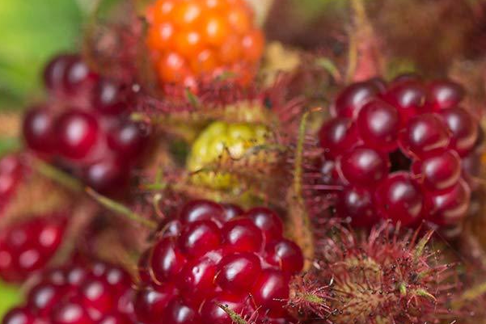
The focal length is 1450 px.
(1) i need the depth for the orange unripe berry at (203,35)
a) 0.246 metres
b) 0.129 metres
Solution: b
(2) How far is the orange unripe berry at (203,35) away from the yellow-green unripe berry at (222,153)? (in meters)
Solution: 0.014 metres
